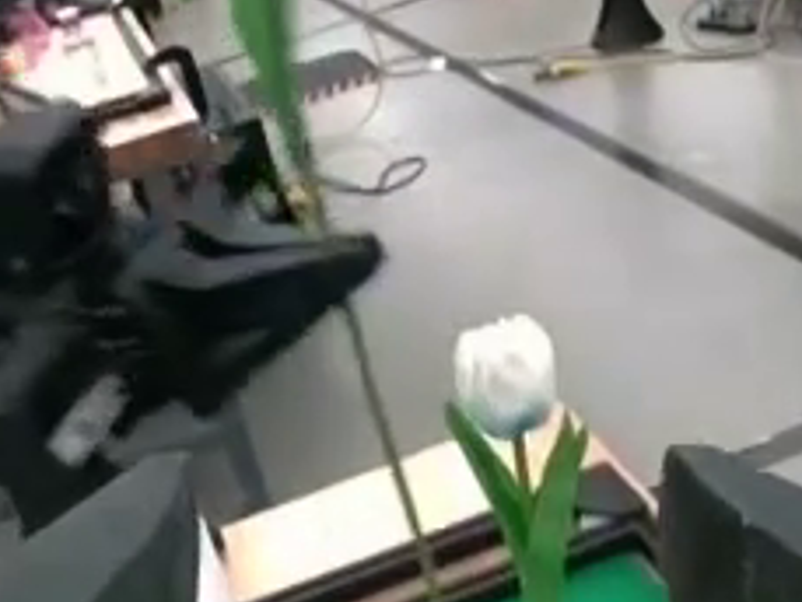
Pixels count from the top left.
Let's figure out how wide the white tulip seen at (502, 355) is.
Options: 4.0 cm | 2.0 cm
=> 4.0 cm
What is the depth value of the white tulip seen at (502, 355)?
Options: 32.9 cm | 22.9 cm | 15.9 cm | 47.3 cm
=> 47.3 cm
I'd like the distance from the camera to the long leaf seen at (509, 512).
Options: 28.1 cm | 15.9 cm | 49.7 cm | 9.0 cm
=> 49.7 cm
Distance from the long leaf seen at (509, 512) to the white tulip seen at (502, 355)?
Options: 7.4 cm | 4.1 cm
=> 7.4 cm
